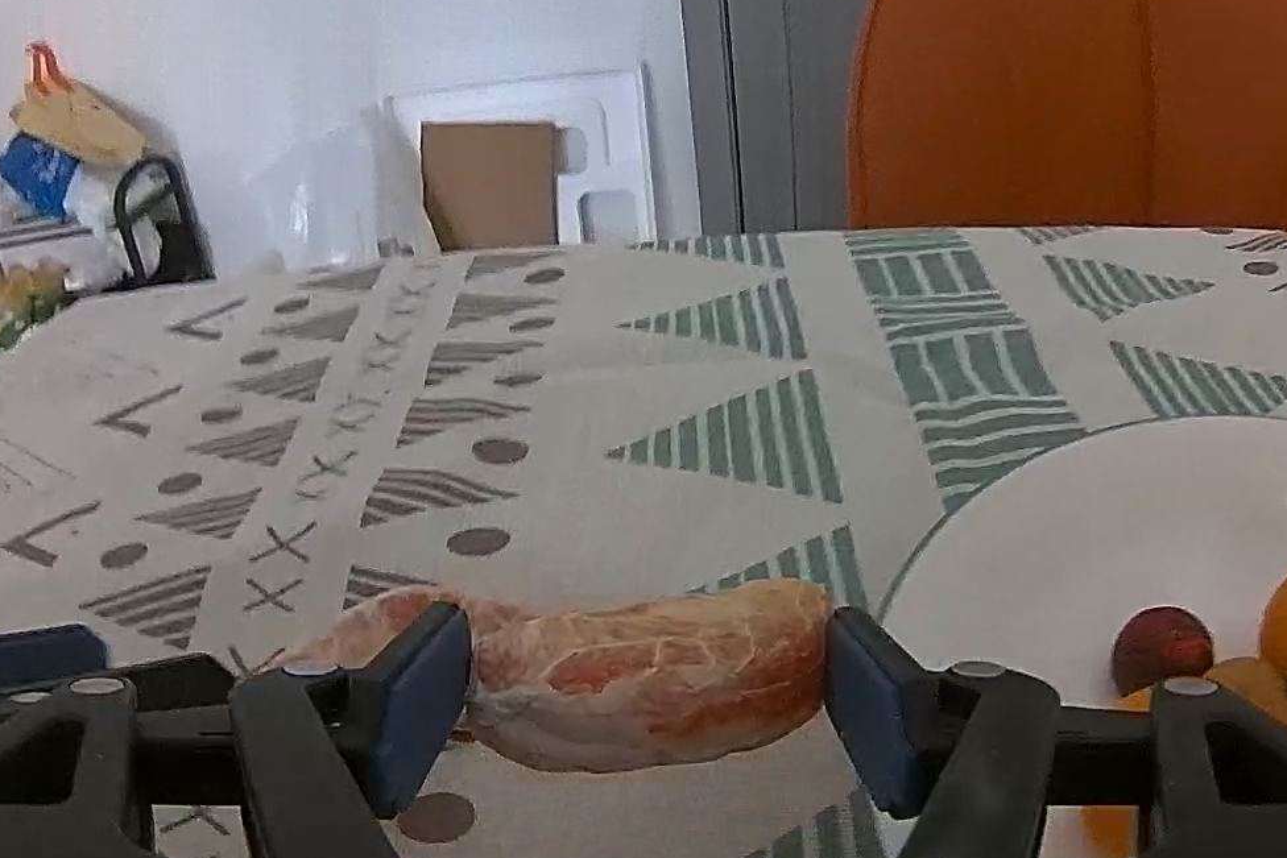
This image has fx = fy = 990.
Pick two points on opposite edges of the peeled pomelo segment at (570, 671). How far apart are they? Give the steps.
Real size ≈ 2.2 cm
Edges: (569, 610), (574, 773)
Size in the image = √((574 - 569)² + (773 - 610)²) = 163 px
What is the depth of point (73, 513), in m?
0.325
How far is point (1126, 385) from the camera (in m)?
0.322
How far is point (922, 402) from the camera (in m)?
0.327
